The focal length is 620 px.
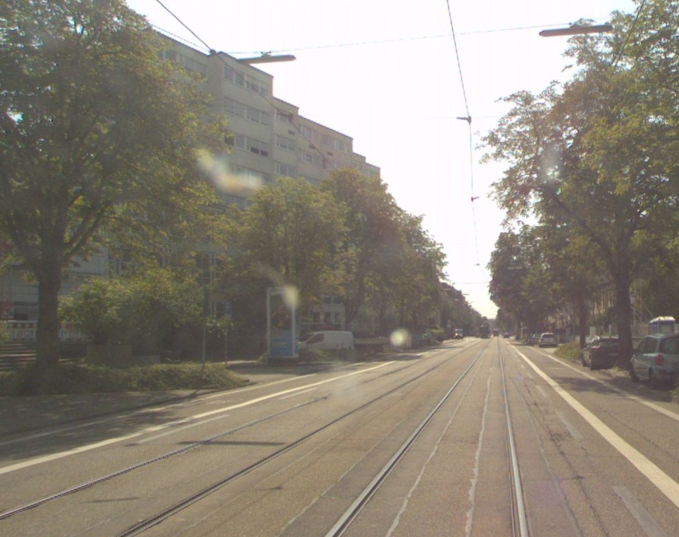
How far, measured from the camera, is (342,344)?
40.0 m

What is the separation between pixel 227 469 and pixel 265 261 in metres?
27.0

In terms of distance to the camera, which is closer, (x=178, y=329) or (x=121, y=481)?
(x=121, y=481)

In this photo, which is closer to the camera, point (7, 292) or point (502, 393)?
point (502, 393)

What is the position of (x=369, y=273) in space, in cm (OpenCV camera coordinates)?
(295, 46, 5341)

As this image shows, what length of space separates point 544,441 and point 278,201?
27347 mm

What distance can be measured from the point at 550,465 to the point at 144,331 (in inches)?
1086

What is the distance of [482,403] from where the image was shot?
12.9 metres

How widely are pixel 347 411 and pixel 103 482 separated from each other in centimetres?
589

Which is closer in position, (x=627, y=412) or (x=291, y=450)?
(x=291, y=450)

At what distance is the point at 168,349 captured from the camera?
117 feet

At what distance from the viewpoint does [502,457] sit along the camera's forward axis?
711 cm

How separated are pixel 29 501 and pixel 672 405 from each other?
1158cm

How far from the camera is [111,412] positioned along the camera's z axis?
48.2 feet

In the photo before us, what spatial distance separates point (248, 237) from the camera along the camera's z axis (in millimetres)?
36153

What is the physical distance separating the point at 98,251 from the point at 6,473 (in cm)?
1207

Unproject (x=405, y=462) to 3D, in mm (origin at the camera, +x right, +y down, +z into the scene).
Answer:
(810, 2304, 7308)

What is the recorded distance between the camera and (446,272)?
7393 centimetres

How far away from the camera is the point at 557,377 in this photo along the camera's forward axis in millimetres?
20072

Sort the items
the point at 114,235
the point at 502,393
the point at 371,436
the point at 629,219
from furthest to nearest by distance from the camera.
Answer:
the point at 114,235 → the point at 629,219 → the point at 502,393 → the point at 371,436

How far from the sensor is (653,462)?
6548 millimetres

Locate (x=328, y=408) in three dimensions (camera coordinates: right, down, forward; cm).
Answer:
(-13, 290, 1324)

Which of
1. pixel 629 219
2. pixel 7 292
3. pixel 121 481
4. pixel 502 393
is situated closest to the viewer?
pixel 121 481
